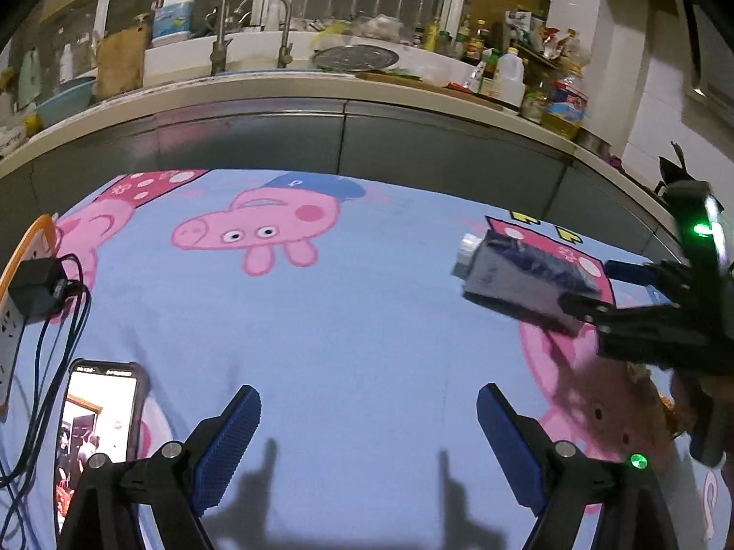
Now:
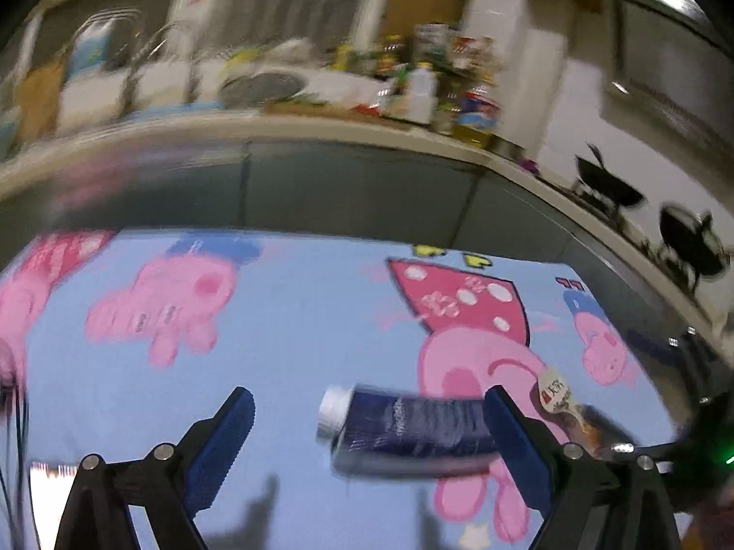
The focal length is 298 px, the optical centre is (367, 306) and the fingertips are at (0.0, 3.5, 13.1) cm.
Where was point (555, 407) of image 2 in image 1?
[638, 380]
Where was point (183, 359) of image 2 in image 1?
[279, 271]
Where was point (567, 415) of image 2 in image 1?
[649, 391]
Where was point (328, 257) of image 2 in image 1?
[429, 206]
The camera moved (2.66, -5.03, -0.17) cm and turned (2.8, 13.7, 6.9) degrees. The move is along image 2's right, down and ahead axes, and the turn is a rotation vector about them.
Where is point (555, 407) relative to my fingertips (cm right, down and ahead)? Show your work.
In image 1: (638, 380)
Lens distortion: too large to triangulate
Estimated depth ≈ 25.5 cm
Right of the camera ≈ 19.7 cm
Down from the camera ≈ 10.6 cm
From the fingertips = (right, down, depth) - fingertips = (19.7, 10.6, 25.5) - (0.0, 3.5, 13.1) = (19.7, 7.1, 12.4) cm
Between the fingers? no
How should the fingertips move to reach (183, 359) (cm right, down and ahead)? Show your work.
In image 1: (279, 271)
Lens distortion: too large to triangulate
Estimated depth ≈ 21.7 cm
Right of the camera ≈ -15.8 cm
Down from the camera ≈ 4.5 cm
From the fingertips = (right, down, depth) - fingertips = (-15.8, 4.5, 21.7) - (0.0, 3.5, 13.1) = (-15.8, 1.0, 8.6) cm
Between the fingers? no
